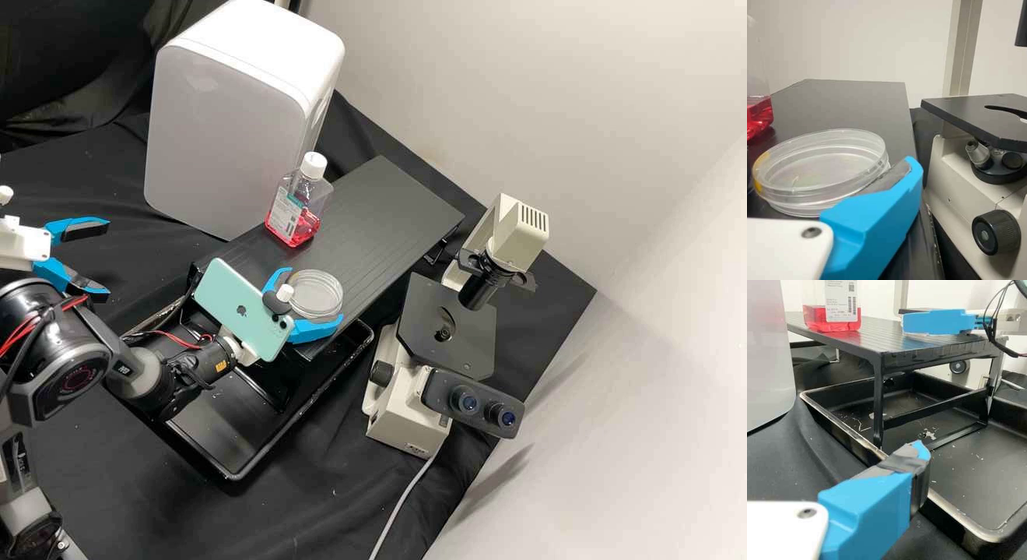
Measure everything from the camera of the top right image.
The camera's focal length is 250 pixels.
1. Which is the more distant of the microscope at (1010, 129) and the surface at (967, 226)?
It would be the surface at (967, 226).
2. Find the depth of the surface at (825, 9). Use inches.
About 39.0 in from the camera.
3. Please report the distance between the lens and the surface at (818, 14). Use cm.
It's roughly 100.0 cm from the lens.
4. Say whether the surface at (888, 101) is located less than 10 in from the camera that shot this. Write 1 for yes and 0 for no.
0
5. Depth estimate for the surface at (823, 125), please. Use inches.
About 14.0 in from the camera.
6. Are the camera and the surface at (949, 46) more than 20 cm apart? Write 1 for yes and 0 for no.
1
